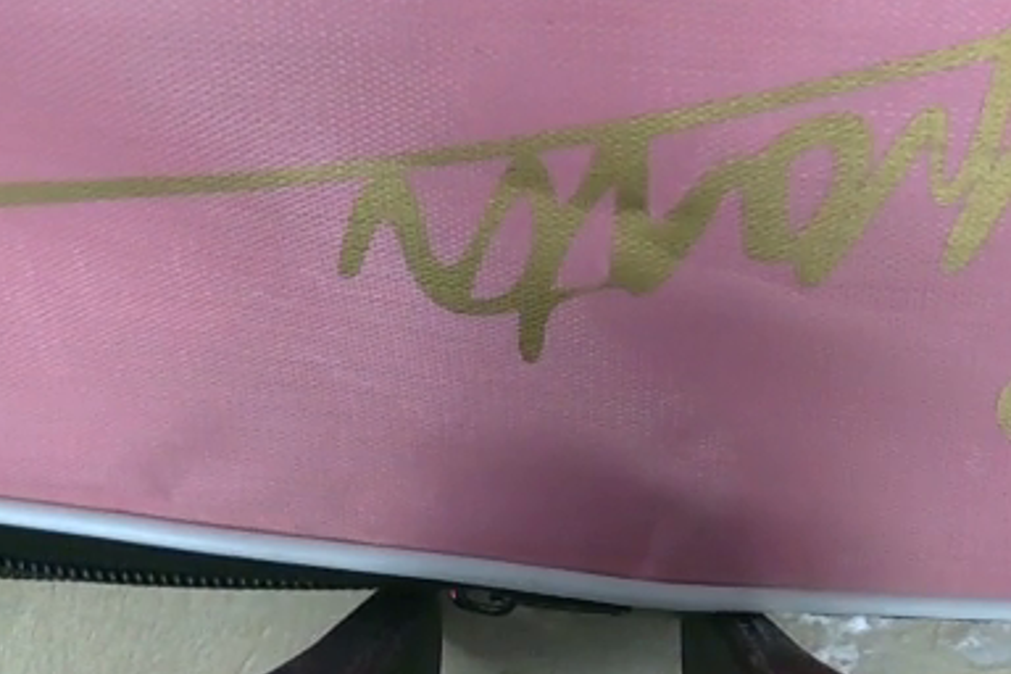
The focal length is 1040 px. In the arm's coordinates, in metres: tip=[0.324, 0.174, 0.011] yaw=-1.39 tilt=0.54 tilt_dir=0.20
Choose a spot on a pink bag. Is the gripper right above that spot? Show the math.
Pink bag: pixel (825, 214)
Where the gripper would land: (559, 591)
Offset right in the image ≈ 0.028 m
Offset up in the image ≈ 0.056 m
Image right, in the arm's axes = (cos(yaw), sin(yaw)) = (cos(-1.39), sin(-1.39)) = (0.180, -0.984)
Image up, in the arm's axes = (-sin(yaw), cos(yaw)) = (0.984, 0.180)
Move = offset right · image right + offset up · image up = 0.028 · (0.180, -0.984) + 0.056 · (0.984, 0.180) = (0.060, -0.017) m
Goal = tip + move = (0.324, 0.174) + (0.060, -0.017) = (0.384, 0.157) m
Distance to move = √(0.060² + (-0.017)²) = 0.062 m
Lined up (within 0.02 m)? 0.062 ≥ 0.02, so no
